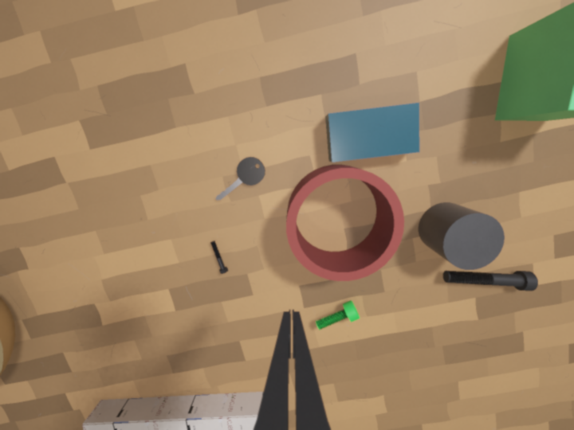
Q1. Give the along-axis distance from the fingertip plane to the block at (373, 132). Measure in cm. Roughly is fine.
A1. 12

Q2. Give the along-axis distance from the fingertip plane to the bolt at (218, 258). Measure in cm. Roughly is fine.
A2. 14

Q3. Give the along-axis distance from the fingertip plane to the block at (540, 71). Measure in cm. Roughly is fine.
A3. 11

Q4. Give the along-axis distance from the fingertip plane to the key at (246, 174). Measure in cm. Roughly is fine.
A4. 14

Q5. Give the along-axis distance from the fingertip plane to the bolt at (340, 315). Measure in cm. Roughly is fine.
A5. 13

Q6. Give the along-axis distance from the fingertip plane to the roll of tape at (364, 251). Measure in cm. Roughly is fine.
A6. 12

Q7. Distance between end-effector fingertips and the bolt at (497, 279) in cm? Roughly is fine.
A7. 24

